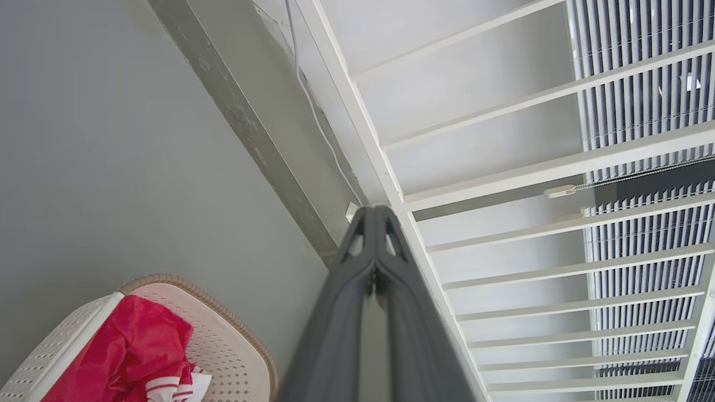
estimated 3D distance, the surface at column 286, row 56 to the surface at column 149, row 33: 36.7 cm.
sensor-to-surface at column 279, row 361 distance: 67.3 cm.
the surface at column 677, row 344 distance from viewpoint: 109.4 cm.
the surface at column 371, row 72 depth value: 71.9 cm.
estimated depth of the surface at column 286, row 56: 87.2 cm.
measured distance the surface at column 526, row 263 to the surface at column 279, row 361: 90.8 cm.
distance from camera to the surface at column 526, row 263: 112.5 cm.
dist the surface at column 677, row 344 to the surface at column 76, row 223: 178.2 cm.
